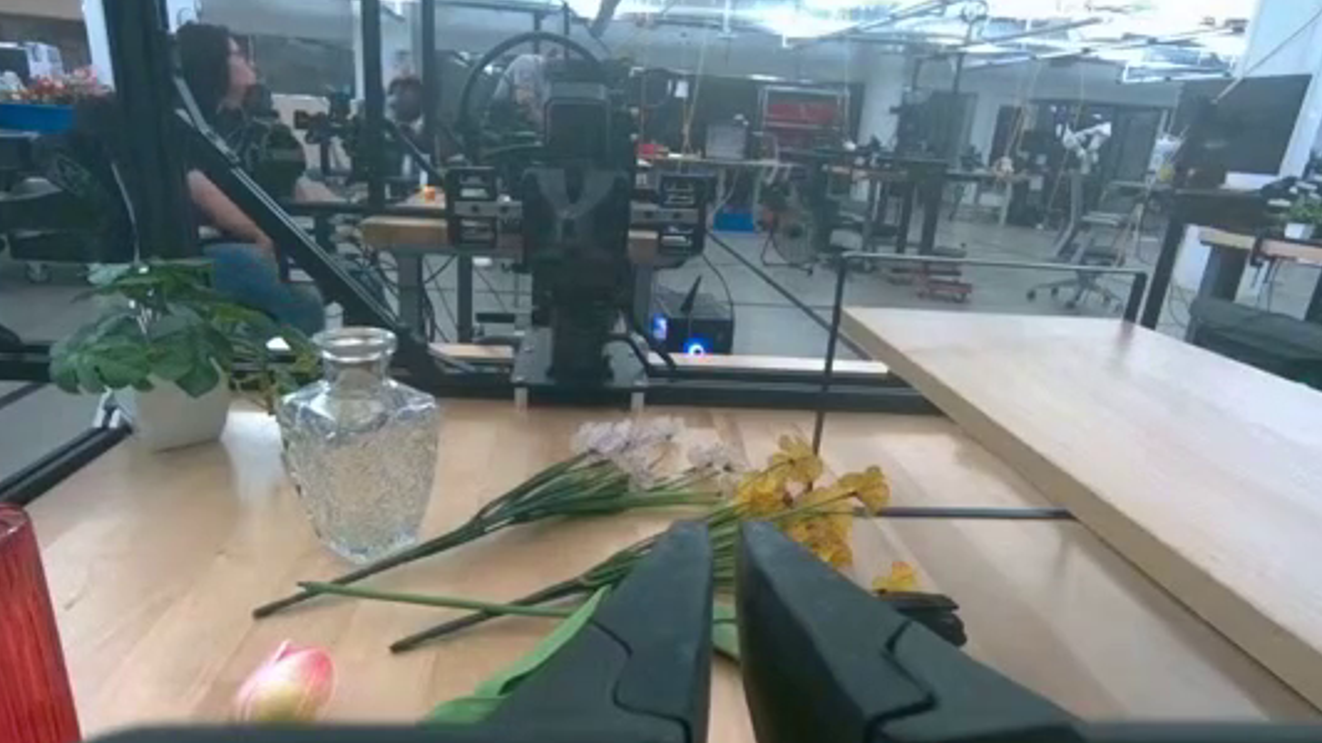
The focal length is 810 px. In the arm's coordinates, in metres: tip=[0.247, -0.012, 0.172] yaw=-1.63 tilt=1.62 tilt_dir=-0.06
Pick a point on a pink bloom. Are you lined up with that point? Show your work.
Pink bloom: pixel (287, 692)
Where the gripper would land, going straight down: below the picture
Offset right in the picture ≈ -0.143 m
Offset up in the picture ≈ 0.167 m
Picture right, in the arm's axes = (cos(yaw), sin(yaw)) = (cos(-1.63), sin(-1.63)) = (-0.059, -0.998)
Picture up, in the arm's axes = (-sin(yaw), cos(yaw)) = (0.998, -0.059)
Move = offset right × picture right + offset up × picture up = -0.143 × (-0.059, -0.998) + 0.167 × (0.998, -0.059) = (0.175, 0.133) m
New position = tip + move = (0.247, -0.012) + (0.175, 0.133) = (0.422, 0.121) m
Length of the move = √(0.175² + 0.133²) = 0.220 m
Lined up (within 0.02 m)? 0.220 ≥ 0.02, so no
